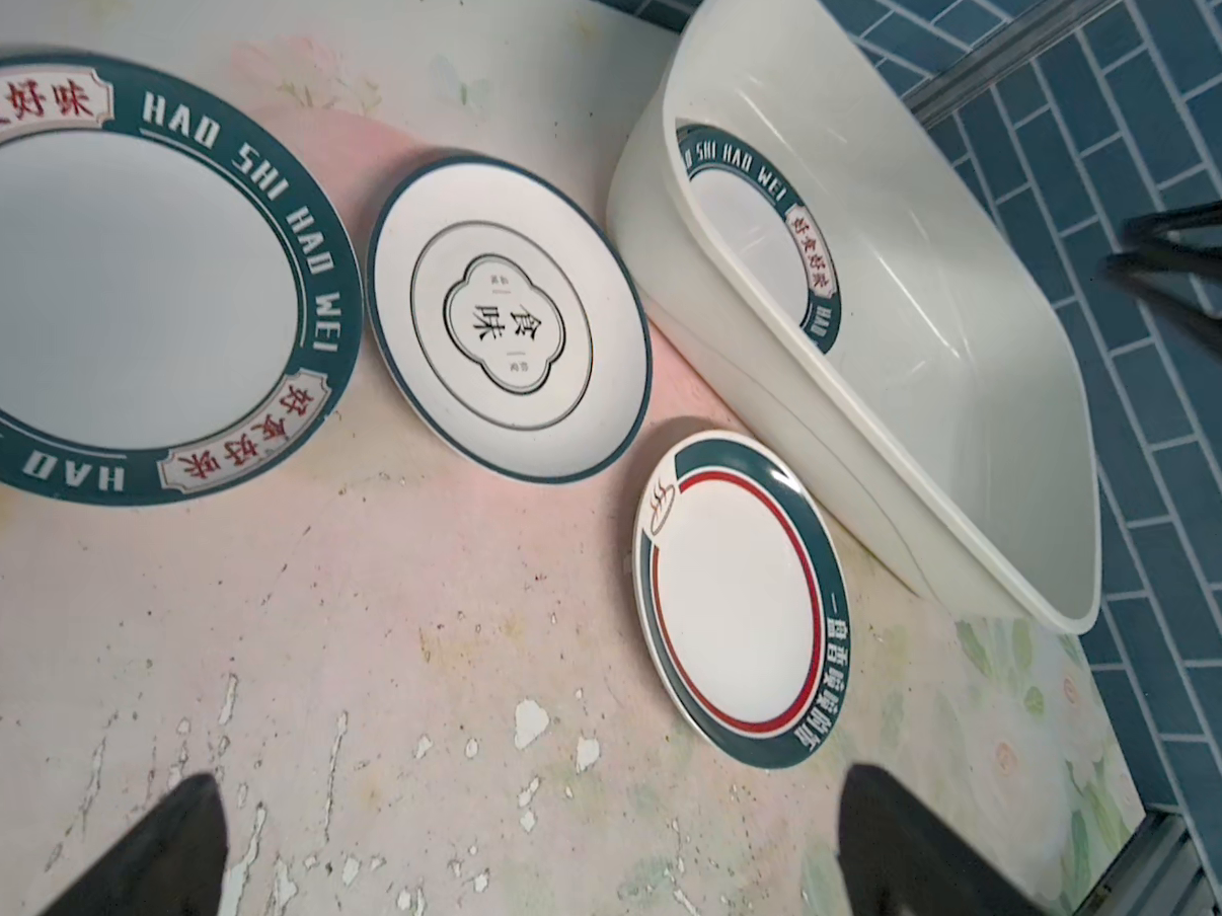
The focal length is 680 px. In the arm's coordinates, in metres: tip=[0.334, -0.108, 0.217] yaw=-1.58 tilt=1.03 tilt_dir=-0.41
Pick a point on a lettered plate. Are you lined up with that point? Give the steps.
Lettered plate: at (88, 288)
Going straight down, the gripper lands at: (231, 751)
Gap right in the image ≈ -0.082 m
Gap up in the image ≈ 0.154 m
Image right, in the arm's axes = (cos(yaw), sin(yaw)) = (cos(-1.58), sin(-1.58)) = (-0.009, -1.000)
Image up, in the arm's axes = (-sin(yaw), cos(yaw)) = (1.000, -0.009)
Move = gap right × image right + gap up × image up = -0.082 × (-0.009, -1.000) + 0.154 × (1.000, -0.009) = (0.155, 0.081) m
New position = tip + move = (0.334, -0.108) + (0.155, 0.081) = (0.489, -0.027) m
Distance to move = √(0.155² + 0.081²) = 0.175 m
Lined up (within 0.02 m)? 0.175 ≥ 0.02, so no
